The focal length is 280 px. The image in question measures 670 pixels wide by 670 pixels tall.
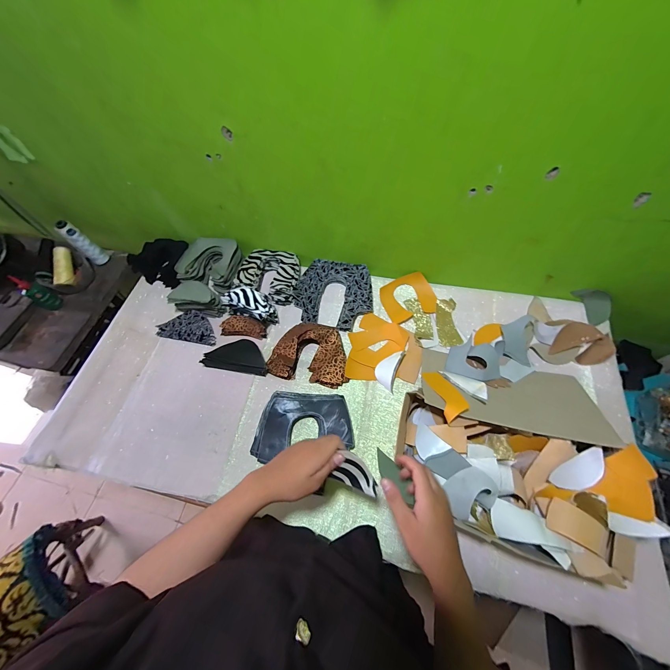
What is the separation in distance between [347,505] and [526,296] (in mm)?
633

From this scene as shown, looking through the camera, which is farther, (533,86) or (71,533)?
(71,533)

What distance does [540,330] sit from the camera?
0.638 m

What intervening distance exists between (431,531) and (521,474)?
26.8 centimetres

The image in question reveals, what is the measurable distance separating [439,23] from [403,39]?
0.144ft

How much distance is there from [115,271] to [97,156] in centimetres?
30.6

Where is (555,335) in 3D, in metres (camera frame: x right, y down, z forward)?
(0.482, 0.002, 0.615)

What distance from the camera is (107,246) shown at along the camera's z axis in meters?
0.865

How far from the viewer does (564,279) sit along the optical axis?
24.89 inches

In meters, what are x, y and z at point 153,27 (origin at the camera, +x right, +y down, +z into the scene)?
(-0.264, -0.448, 0.411)

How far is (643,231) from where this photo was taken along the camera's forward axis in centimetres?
51.8

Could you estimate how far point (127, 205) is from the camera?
2.492 feet

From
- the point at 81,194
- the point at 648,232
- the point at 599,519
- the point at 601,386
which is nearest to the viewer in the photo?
the point at 599,519

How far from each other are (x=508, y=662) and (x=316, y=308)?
134.2 centimetres

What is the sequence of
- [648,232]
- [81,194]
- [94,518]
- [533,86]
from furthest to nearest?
1. [94,518]
2. [81,194]
3. [648,232]
4. [533,86]

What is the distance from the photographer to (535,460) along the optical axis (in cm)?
48.1

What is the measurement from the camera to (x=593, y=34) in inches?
12.59

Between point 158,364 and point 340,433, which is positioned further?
point 158,364

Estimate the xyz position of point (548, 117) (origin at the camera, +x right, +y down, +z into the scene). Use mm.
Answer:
(301, -308, 398)

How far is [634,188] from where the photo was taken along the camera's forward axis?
0.458 m

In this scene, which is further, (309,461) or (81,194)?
(81,194)

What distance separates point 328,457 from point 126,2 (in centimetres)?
69.2

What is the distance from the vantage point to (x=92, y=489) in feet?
4.190
